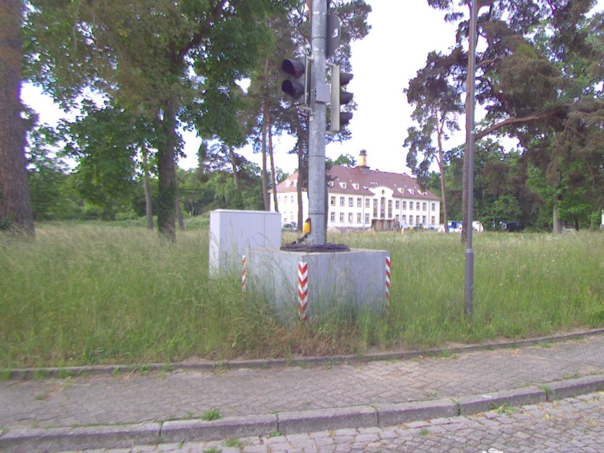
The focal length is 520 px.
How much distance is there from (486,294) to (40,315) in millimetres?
5546

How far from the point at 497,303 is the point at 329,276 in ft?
9.62

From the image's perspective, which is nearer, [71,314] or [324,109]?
[71,314]

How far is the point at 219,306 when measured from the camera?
19.8ft

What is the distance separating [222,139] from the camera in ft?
70.2

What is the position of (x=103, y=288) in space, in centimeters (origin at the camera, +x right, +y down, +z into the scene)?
(-235, 71, 639)

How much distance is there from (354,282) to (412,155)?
65.1 meters

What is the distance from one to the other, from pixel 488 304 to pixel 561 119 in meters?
14.8

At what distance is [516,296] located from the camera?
723 cm

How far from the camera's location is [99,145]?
17602 millimetres

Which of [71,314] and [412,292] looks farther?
[412,292]

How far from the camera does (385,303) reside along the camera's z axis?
6.40m

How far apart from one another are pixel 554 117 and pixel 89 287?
1761cm

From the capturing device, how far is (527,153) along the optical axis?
2048 centimetres

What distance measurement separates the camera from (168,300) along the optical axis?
613 cm

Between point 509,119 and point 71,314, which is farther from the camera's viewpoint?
point 509,119

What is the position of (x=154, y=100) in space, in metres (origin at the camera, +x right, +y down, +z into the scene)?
(-2.50, -2.08, 9.13)

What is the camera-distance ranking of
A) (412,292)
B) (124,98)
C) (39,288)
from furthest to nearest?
(124,98), (412,292), (39,288)

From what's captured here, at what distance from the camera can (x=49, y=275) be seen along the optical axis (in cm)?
723

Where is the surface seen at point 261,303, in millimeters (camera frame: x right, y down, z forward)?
(-447, 837, 5865)

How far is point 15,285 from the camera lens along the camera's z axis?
19.4 ft

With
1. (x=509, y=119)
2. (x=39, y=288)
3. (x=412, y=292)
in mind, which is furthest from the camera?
(x=509, y=119)

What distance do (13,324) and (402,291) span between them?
15.9ft
